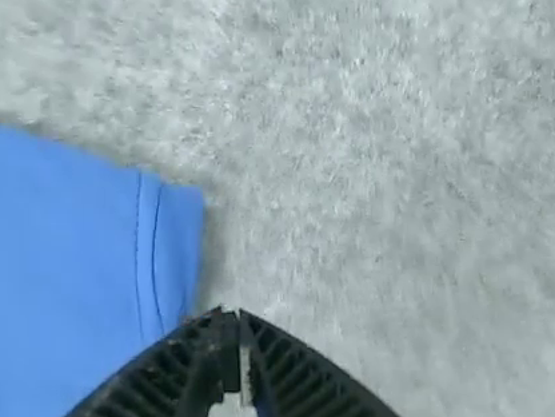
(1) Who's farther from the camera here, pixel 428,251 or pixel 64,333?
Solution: Pixel 428,251.
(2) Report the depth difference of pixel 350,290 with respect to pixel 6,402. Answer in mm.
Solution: 34 millimeters.
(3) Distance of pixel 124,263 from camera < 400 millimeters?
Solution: Yep.
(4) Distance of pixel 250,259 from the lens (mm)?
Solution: 241 millimeters.
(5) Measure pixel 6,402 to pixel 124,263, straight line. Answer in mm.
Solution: 66 millimeters.
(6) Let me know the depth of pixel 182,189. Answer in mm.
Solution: 230 millimeters.
